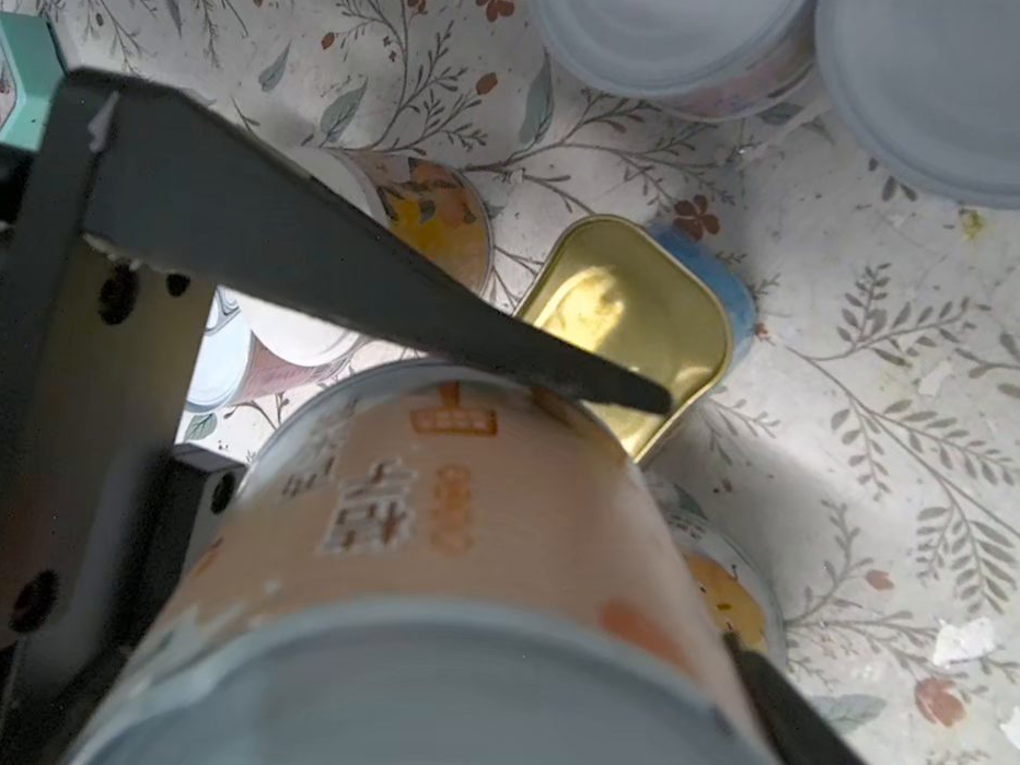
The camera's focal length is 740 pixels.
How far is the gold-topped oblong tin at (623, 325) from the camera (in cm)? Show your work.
Physical span ~ 5.4 cm
Endpoints: (551, 253), (696, 398)
Apparent span = sqrt((696 - 551)**2 + (398 - 253)**2) = 205 px
Distance = focal length * physical span / apparent span = 740 * 5.4 / 205 = 19.5 cm
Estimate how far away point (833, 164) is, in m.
0.212
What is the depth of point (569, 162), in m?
0.259
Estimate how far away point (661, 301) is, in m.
0.195
